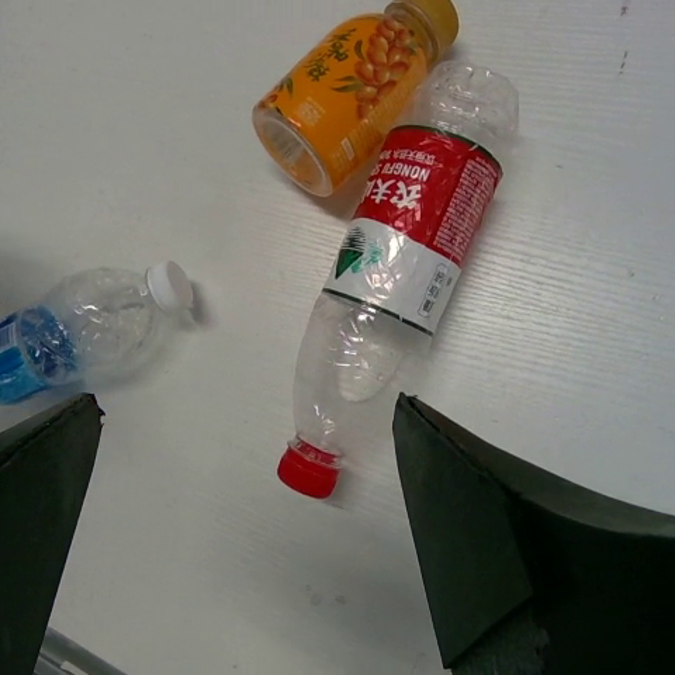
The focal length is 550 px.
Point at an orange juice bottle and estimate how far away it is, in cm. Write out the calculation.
Position in the image: (329, 113)
Opposite edges: (322, 41), (397, 116)
Apparent span = √((397 − 322)² + (116 − 41)²) = 106 px
Physical span ≈ 5.5 cm
Depth = focal length × physical span / apparent span = 550 × 5.5 / 106 = 28.5 cm
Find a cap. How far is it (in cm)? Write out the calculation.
Position in the image: (307, 470)
Opposite edges: (281, 458), (337, 482)
Apparent span = √((337 − 281)² + (482 − 458)²) = 61 px
Physical span ≈ 3.2 cm
Depth = focal length × physical span / apparent span = 550 × 3.2 / 61 = 28.9 cm
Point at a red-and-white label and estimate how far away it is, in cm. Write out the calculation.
Position in the image: (432, 179)
Opposite edges: (379, 308), (452, 137)
Apparent span = √((452 − 379)² + (308 − 137)²) = 186 px
Physical span ≈ 8.7 cm
Depth = focal length × physical span / apparent span = 550 × 8.7 / 186 = 25.7 cm
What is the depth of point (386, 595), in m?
0.309
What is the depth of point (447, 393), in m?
0.307
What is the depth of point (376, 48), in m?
0.275
